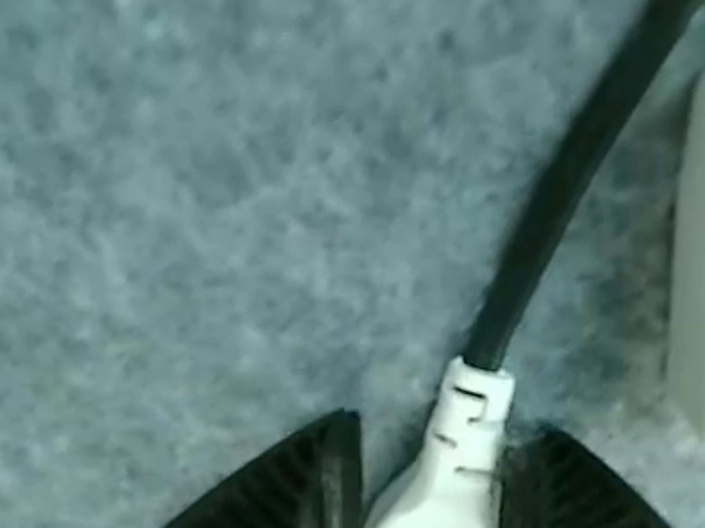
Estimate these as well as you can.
**Guess how far the spot at pixel (602, 448) is from the lens. I need it in millimetres. Reply in plain English.**
110 mm from the camera.

**Is the spot at pixel (675, 516) less than 90 mm away from where the picture was taken? True or false?**
false

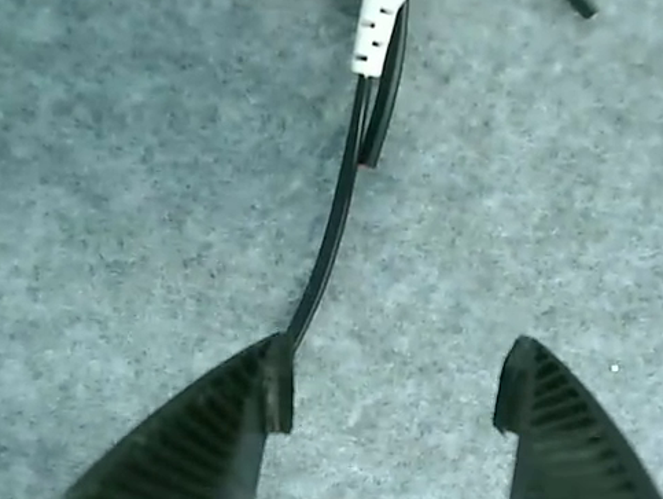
**Guess how far the spot at pixel (268, 272) is from the lens. I need it in millimetres. Reply in plain English.**
166 mm from the camera.

**Is the spot at pixel (501, 440) less than 100 mm away from where the picture was taken? True or false?**
false

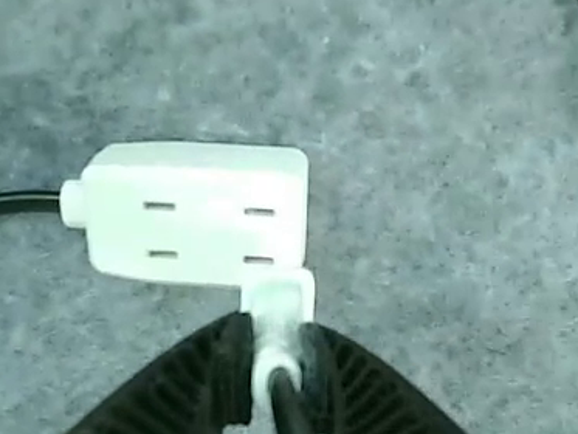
**Guess how far the white outlet socket at (191, 213) is from the lens. I need it in millimetres. Reply in plain English.**
152 mm from the camera.

**Is the spot at pixel (316, 134) less than 300 mm away from where the picture was taken? True or false?**
true

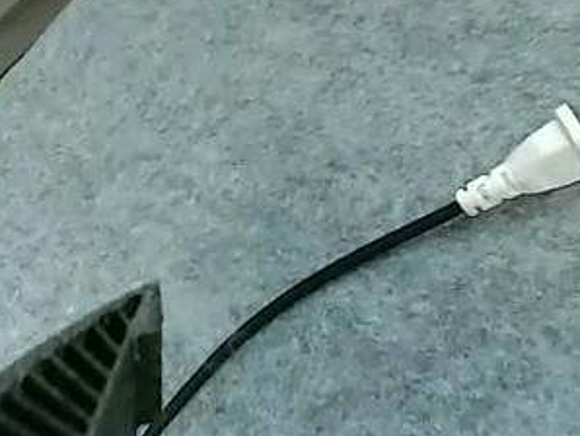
**Guess how far the spot at pixel (146, 396) is from the lens. I need it in millimetres. Reply in plain English.**
123 mm from the camera.

**Is the spot at pixel (265, 265) less than 130 mm away from where the picture was taken? True or false?**
false

